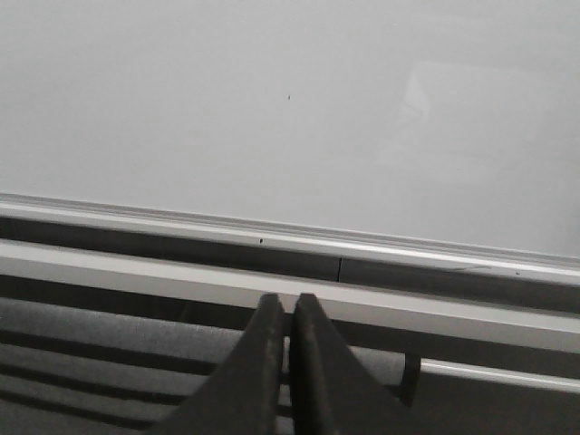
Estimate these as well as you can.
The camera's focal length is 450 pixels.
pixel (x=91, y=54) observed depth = 25.1 cm
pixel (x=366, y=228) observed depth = 28.5 cm
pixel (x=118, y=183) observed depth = 29.0 cm
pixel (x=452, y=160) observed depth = 25.6 cm
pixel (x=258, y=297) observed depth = 30.6 cm
